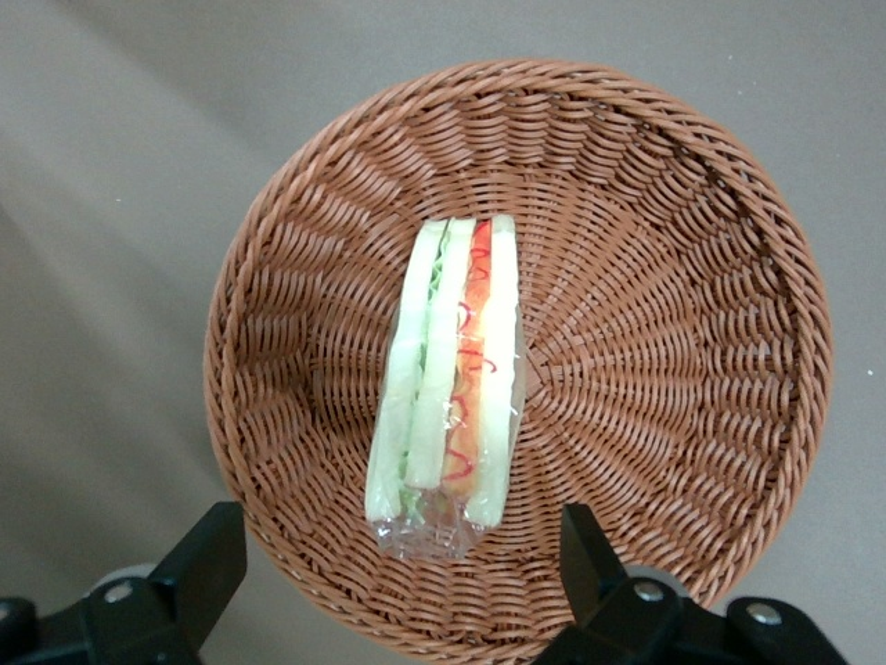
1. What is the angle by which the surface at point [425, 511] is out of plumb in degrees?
Approx. 81°.
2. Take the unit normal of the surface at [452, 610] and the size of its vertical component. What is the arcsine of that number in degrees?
Approx. 35°.
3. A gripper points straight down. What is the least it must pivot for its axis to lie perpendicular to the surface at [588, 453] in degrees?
Approx. 3°.
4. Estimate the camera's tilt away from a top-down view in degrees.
Approx. 7°.
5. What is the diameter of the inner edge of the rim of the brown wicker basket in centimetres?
Approx. 27.2 centimetres.
